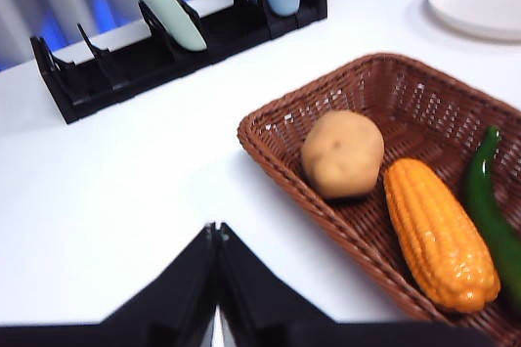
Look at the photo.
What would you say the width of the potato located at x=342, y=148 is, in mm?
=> 65 millimeters
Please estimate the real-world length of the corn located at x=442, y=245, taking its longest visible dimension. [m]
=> 0.127 meters
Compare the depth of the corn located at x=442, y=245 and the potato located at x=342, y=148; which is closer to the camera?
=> The corn
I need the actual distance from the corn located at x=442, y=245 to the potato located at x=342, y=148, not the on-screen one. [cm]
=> 10.3 centimeters
